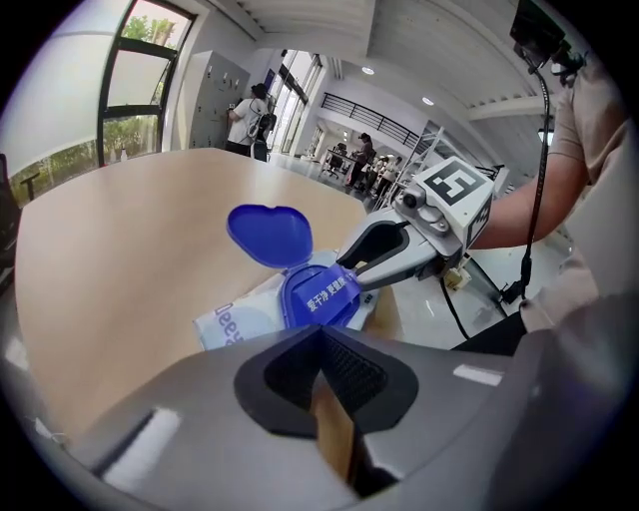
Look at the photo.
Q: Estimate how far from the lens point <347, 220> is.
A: 47.9 cm
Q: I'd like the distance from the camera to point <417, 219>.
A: 16.0 cm
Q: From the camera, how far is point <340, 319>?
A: 14.4 cm
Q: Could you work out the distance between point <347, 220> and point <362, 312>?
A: 36.3 cm
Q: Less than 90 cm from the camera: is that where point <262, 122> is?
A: no
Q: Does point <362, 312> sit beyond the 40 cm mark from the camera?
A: no
